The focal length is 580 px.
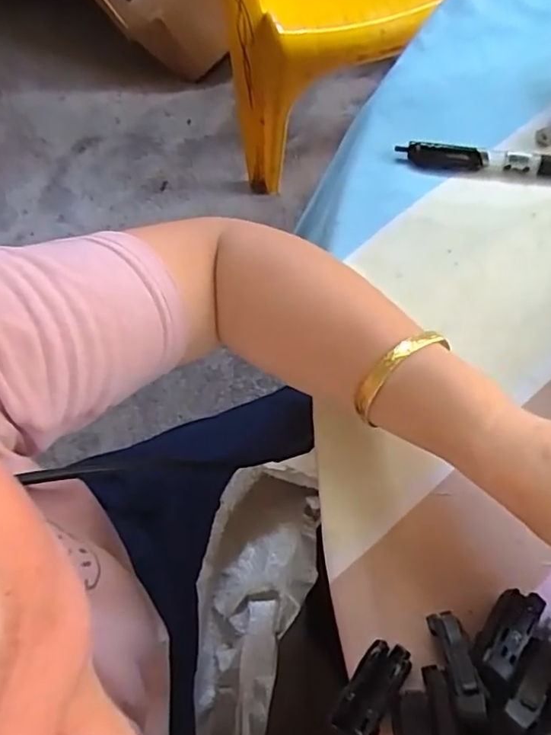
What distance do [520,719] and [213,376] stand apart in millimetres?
1050

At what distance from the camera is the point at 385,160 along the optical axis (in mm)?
407

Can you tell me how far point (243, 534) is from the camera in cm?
54.7

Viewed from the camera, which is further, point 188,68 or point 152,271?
point 188,68

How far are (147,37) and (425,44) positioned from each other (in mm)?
1507

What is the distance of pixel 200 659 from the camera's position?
1.700 feet

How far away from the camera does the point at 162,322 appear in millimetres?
305

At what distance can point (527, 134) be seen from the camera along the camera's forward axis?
15.92 inches

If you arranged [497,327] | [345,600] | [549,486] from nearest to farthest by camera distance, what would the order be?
[549,486]
[345,600]
[497,327]

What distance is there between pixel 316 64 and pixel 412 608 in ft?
3.728

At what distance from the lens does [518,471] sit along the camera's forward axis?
227mm

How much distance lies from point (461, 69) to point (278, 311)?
9.98 inches

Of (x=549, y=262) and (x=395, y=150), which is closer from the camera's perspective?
(x=549, y=262)

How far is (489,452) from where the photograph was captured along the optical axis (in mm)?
238

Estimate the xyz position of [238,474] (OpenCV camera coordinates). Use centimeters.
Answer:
(-3.4, 9.8, 52.7)

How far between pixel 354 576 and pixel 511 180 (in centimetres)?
27.6

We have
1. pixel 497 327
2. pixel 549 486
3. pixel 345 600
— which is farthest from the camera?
pixel 497 327

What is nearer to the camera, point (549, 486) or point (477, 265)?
point (549, 486)

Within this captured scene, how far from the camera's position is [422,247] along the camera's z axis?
1.234 ft

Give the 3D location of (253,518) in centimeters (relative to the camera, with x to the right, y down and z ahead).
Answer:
(-2.1, 14.5, 55.0)

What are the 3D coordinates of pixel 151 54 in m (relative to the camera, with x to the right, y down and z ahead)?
(-0.366, -0.918, 1.716)

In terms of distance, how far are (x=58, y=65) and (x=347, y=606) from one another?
2.122m

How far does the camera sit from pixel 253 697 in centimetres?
46.3
